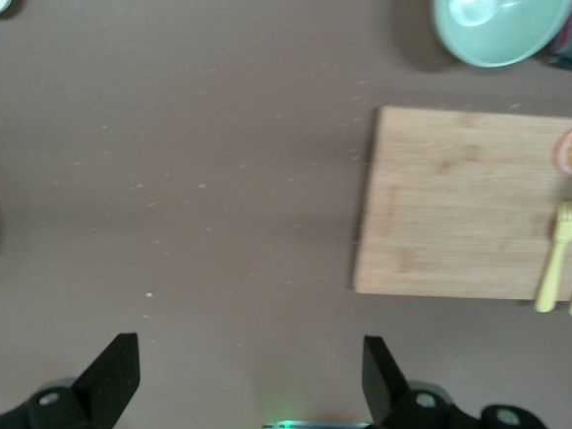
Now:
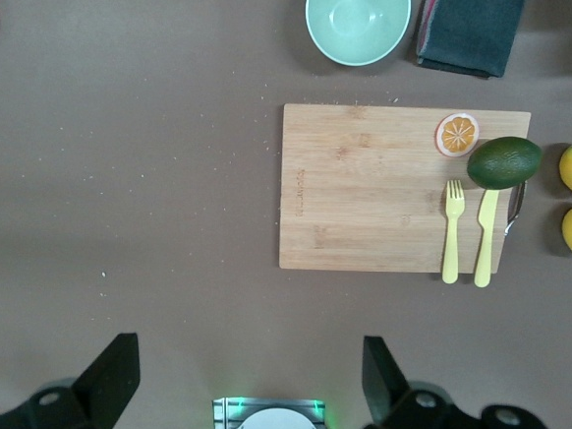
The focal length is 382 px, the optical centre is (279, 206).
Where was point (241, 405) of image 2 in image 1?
[291, 427]
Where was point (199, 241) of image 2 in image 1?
[263, 260]
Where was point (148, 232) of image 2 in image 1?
[205, 249]
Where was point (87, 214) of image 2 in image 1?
[133, 228]
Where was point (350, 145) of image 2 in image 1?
[456, 158]
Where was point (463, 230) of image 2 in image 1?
[568, 256]
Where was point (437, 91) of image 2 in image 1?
[564, 97]
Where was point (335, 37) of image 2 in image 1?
[458, 28]
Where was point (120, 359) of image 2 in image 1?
on the gripper
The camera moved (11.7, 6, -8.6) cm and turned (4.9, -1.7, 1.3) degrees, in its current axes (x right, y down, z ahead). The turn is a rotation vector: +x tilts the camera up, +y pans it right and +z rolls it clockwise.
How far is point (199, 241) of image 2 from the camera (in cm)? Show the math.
Match in image 1: (263, 260)
Lens distortion: small
With the camera's turn undone = (263, 260) rotated by (-4.9, 1.7, -1.3) degrees = (276, 294)
Disparity in x = 276 − 199 = 77 px
Pixels from centre = 276 − 279 = -3 px
Depth = (focal length × move right − pixels from centre × move ahead) / disparity = (382 × 11.7 − (-3) × (-8.6)) / 77 = (4469.4 − 25.8) / 77 = 4443.6 / 77 = 57.7 cm
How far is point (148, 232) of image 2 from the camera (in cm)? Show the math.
Match in image 1: (205, 249)
Lens distortion: small
With the camera's turn undone = (205, 249) rotated by (-4.9, 1.7, -1.3) degrees = (217, 284)
Disparity in x = 217 − 148 = 69 px
Pixels from centre = 217 − 279 = -62 px
Depth = (focal length × move right − pixels from centre × move ahead) / disparity = (382 × 11.7 − (-62) × (-8.6)) / 69 = (4469.4 − 533.2) / 69 = 3936.2 / 69 = 57.0 cm
